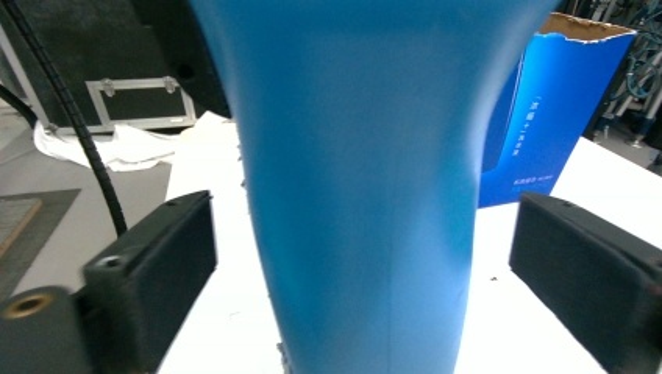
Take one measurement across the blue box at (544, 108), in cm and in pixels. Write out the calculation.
Actual size ≈ 18.1 cm
Endpoints: (493, 204), (591, 21)
Size in the image = √((591 - 493)² + (204 - 21)²) = 208 px
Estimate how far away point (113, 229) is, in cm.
130.0
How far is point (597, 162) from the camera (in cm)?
42.4
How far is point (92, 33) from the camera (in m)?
1.62
